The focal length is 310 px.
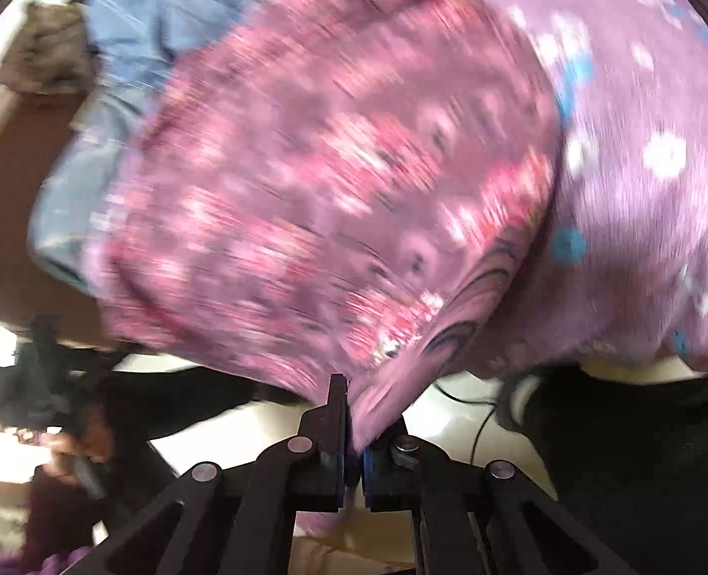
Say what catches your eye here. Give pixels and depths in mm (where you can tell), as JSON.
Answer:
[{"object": "lilac fleece", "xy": [651, 160]}, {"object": "floral garment", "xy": [315, 199], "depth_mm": 175}]

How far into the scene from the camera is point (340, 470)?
7.0 centimetres

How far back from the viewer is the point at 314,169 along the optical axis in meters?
0.17

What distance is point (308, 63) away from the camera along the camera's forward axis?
18.8 cm

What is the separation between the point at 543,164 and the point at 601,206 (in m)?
0.03

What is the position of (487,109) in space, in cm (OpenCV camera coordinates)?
(6.6, -8.9, 12.3)

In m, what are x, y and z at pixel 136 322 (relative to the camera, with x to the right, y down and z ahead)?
(-0.260, 0.038, 0.301)

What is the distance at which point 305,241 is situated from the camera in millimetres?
187

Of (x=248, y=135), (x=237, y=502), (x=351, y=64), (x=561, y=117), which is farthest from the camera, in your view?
(x=248, y=135)

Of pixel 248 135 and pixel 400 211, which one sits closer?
pixel 400 211

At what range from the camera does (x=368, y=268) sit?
0.583ft

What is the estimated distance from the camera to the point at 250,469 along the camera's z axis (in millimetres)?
68

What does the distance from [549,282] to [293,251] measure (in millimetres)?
153

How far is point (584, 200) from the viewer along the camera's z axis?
107mm

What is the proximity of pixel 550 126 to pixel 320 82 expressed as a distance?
0.480 ft

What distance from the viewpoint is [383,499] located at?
0.06 metres

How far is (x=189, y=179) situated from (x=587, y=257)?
0.991ft

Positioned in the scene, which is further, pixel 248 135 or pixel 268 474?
pixel 248 135
